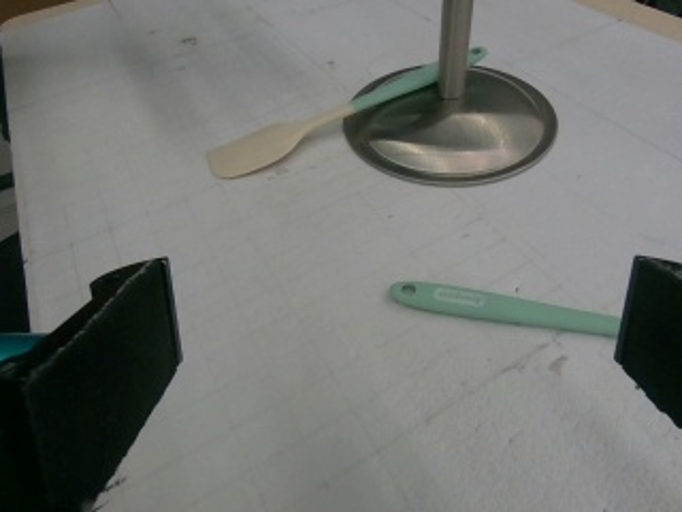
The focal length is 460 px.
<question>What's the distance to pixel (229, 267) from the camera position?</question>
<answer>10.1 in</answer>
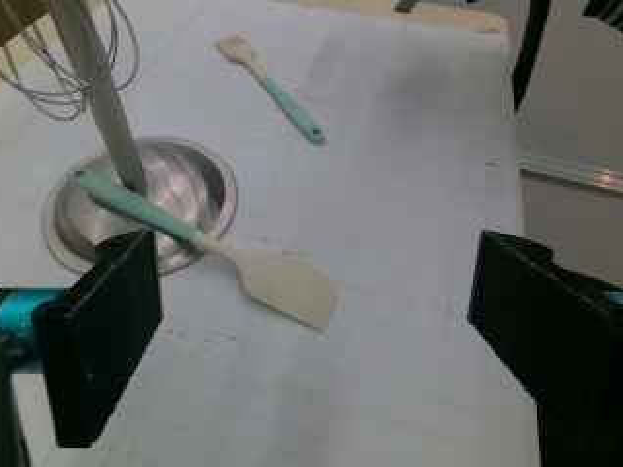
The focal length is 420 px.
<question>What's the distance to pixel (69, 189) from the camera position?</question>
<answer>12.4 in</answer>
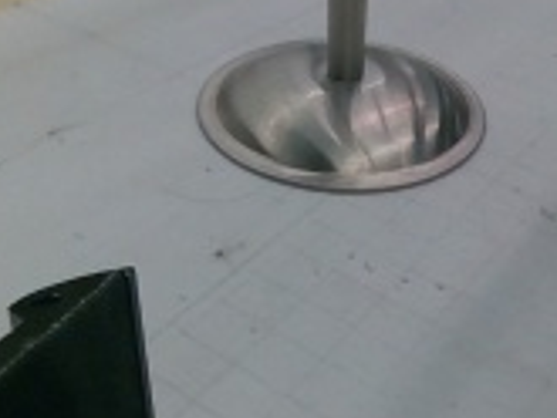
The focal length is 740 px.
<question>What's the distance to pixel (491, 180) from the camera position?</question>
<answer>13.4 in</answer>
